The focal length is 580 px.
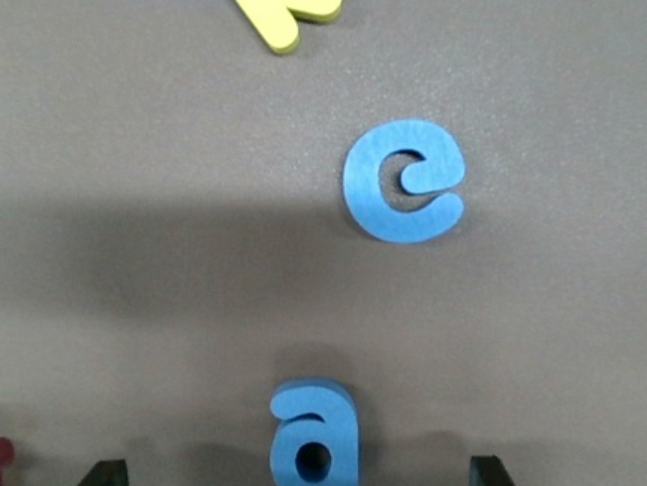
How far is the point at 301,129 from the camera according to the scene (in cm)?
15.2

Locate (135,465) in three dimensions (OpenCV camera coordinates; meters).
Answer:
(-0.052, 0.062, 0.161)

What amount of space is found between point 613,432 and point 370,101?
0.369 ft

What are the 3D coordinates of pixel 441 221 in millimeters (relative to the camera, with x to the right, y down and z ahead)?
(30, -5, 146)

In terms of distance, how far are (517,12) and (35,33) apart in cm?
12.4

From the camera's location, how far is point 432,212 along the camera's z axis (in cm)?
14.6

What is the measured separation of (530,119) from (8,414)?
0.16 m

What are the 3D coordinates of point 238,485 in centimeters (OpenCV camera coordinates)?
(-2.4, 6.8, 16.1)

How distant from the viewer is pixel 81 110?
0.500 feet

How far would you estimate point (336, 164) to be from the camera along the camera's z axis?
152mm

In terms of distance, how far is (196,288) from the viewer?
0.512 feet

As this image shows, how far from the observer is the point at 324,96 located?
5.94 inches

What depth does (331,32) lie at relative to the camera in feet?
0.49

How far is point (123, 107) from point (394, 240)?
78 millimetres

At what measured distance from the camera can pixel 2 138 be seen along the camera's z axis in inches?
6.04

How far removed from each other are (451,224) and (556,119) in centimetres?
4.0

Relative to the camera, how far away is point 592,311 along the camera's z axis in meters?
0.15
